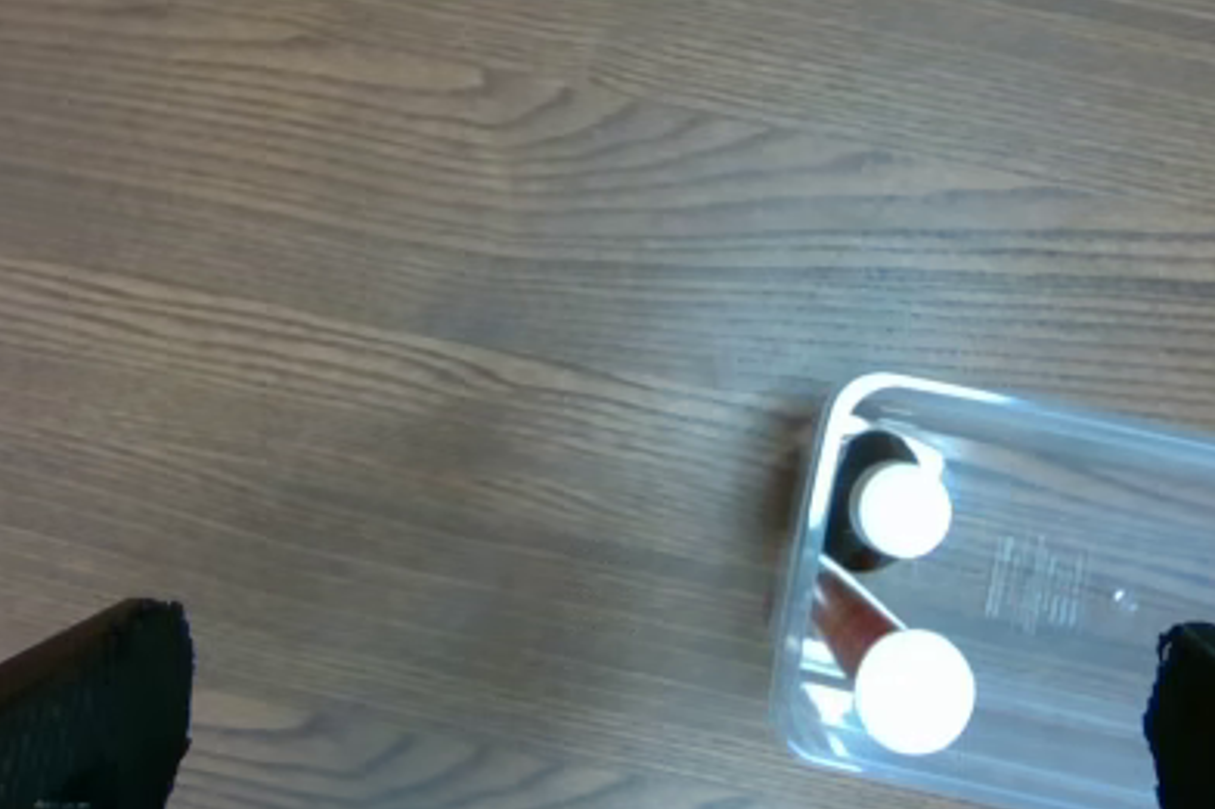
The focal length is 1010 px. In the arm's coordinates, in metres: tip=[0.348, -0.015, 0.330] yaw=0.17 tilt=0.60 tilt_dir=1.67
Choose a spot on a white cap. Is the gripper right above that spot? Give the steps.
White cap: at (915, 677)
Going straight down, the gripper lands at: (622, 495)
Error right in the image: about 0.083 m
Error up in the image: about -0.044 m
Image right, in the arm's axes = (cos(yaw), sin(yaw)) = (cos(0.17), sin(0.17)) = (0.986, 0.169)
Image up, in the arm's axes = (-sin(yaw), cos(yaw)) = (-0.169, 0.986)
Move = error right * image right + error up * image up = 0.083 * (0.986, 0.169) + (-0.044) * (-0.169, 0.986) = (0.089, -0.029) m
Goal = tip + move = (0.348, -0.015) + (0.089, -0.029) = (0.437, -0.044) m
Distance to move = sqrt(0.089^2 + (-0.029)^2) = 0.094 m
Lined up (within 0.02 m)? 0.094 >= 0.02, so no
